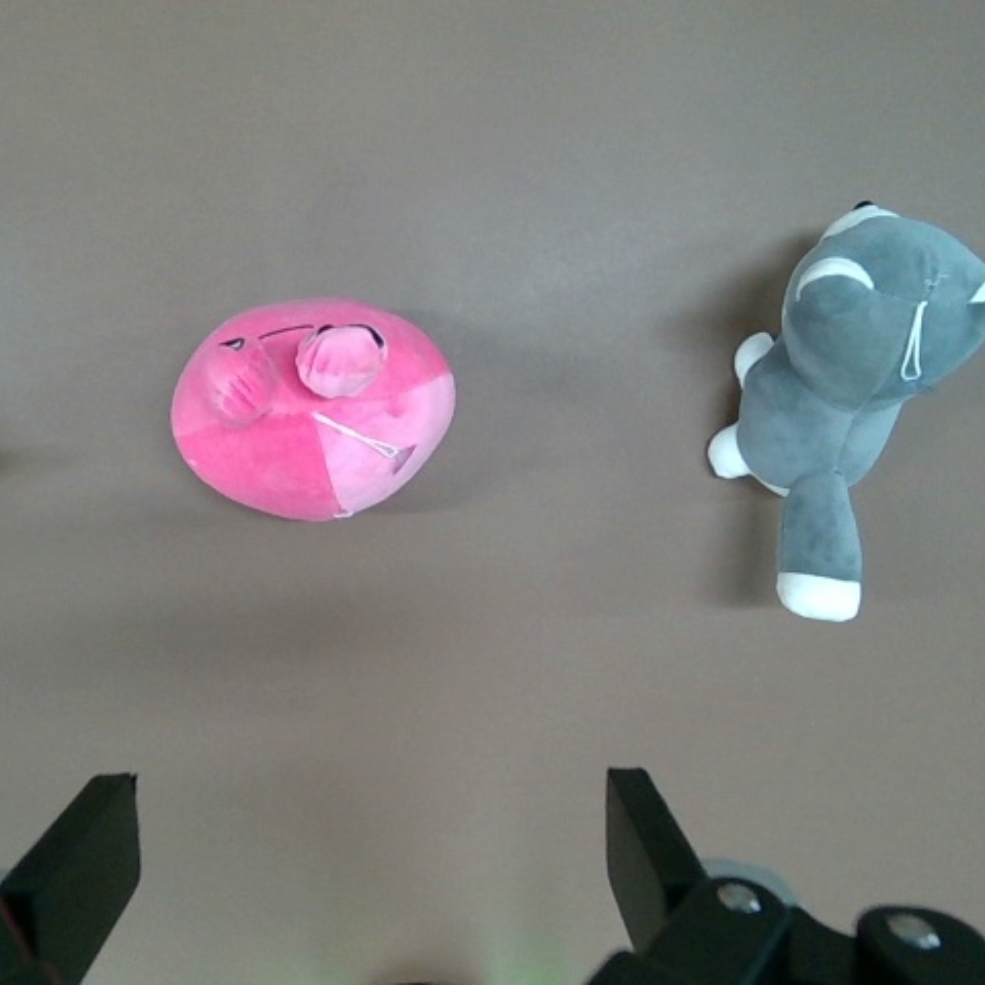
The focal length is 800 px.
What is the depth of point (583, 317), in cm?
60.7
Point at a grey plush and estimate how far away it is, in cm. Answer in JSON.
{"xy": [893, 302], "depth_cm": 45.8}
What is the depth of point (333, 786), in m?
0.672
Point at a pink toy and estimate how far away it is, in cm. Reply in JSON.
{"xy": [312, 405], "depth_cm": 46.7}
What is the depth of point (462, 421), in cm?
62.1
